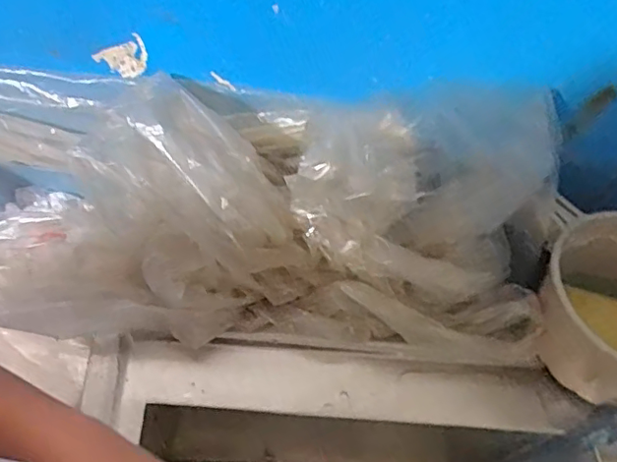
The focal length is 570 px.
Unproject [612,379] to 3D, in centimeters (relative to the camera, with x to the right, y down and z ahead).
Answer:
(25.9, 13.0, 52.4)

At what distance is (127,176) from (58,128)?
0.21 metres

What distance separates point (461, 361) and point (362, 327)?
10.7cm

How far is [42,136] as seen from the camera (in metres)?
0.61

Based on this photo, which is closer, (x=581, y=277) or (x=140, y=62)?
(x=140, y=62)

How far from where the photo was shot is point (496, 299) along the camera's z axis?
56.2 centimetres

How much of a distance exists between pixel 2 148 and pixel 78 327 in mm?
228

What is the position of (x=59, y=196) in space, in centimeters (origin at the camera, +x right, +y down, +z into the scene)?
(-32.5, -4.6, 70.9)

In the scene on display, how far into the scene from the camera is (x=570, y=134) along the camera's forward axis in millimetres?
578

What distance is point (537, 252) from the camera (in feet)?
1.89

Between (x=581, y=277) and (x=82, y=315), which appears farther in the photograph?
(x=581, y=277)

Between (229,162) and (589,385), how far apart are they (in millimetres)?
382

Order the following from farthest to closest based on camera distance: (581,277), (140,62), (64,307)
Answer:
(581,277), (140,62), (64,307)

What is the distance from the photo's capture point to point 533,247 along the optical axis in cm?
57.2

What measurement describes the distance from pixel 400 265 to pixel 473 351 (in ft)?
0.37

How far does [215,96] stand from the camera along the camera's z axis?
0.56 metres

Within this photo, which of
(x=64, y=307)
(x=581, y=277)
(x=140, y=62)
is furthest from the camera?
(x=581, y=277)

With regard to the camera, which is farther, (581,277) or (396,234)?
(581,277)

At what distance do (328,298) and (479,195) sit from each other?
163 mm

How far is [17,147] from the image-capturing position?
23.42 inches

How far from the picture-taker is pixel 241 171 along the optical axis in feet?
1.67

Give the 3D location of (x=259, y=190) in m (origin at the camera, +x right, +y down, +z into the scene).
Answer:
(-0.047, -0.037, 0.525)

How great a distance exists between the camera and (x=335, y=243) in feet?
1.78
